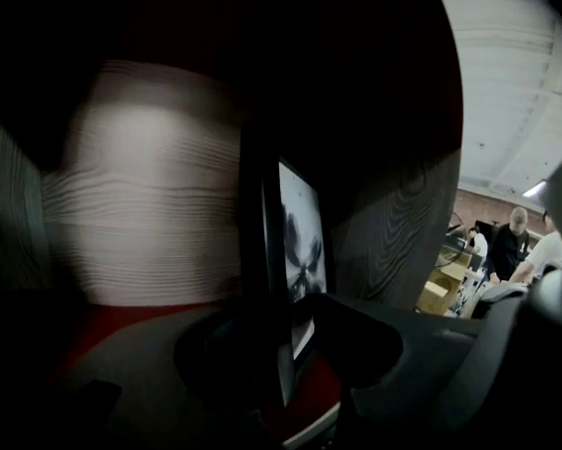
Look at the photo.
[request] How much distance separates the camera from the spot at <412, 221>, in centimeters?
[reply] Close to 11.2 cm.
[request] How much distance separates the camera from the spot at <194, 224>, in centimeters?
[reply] Close to 11.3 cm.
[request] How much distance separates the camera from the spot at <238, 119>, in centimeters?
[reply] Close to 10.8 cm.
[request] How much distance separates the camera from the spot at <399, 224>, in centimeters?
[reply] Close to 12.3 cm.
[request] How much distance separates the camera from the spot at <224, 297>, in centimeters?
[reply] Close to 14.6 cm.
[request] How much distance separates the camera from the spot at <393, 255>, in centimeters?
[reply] Close to 12.6 cm.
